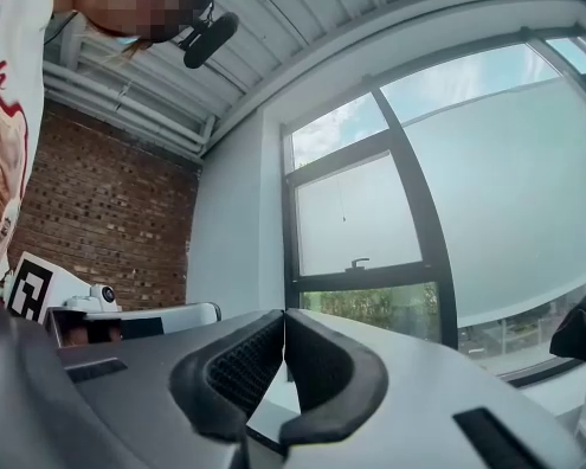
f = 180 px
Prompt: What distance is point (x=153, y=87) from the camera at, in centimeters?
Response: 117.1

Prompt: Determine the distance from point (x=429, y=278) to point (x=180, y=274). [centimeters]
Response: 202.0

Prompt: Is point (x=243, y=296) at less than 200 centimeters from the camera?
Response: Yes

